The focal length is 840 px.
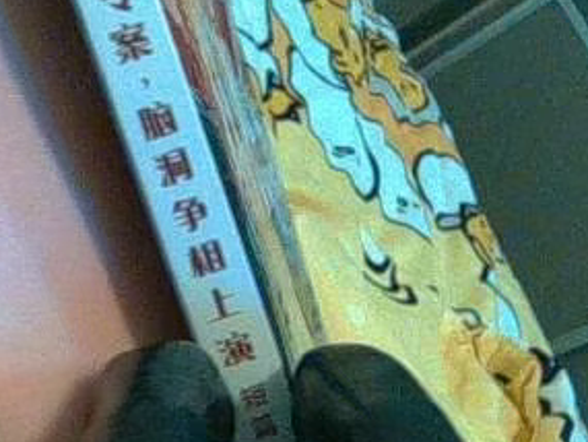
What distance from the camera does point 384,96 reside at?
2.880 ft

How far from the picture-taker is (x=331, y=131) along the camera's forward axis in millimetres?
669

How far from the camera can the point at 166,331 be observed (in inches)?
4.38

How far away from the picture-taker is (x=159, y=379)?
8.8 centimetres

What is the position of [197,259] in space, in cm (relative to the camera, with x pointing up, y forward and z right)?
(-0.5, 10.6, -1.2)

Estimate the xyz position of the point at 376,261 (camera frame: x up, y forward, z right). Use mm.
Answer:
(-26, 530, 49)

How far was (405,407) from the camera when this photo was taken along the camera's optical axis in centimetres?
8.2

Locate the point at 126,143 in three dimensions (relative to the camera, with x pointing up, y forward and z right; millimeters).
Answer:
(10, 106, -21)

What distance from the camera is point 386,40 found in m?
0.989

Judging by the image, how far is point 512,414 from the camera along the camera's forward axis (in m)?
0.492

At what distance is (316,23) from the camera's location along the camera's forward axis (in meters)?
0.786

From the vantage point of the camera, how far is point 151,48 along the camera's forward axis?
4.15 inches
